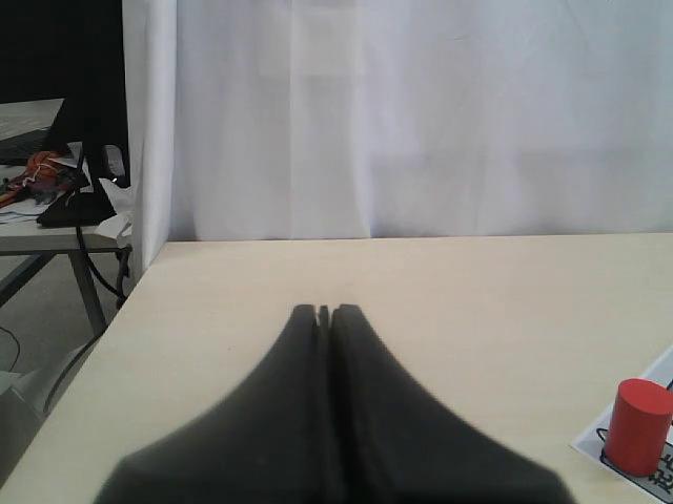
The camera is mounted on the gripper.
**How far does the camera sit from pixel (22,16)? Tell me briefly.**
The z-distance from the camera to pixel (22,16) is 29.3in.

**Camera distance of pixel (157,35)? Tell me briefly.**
The distance between the lens and pixel (157,35) is 23.1in.

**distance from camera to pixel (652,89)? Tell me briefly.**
The distance from the camera to pixel (652,89) is 24.4in.

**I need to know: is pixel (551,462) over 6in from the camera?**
yes

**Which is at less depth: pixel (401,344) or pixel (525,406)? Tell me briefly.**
Depth-wise, of pixel (401,344) and pixel (525,406), the nearer is pixel (525,406).

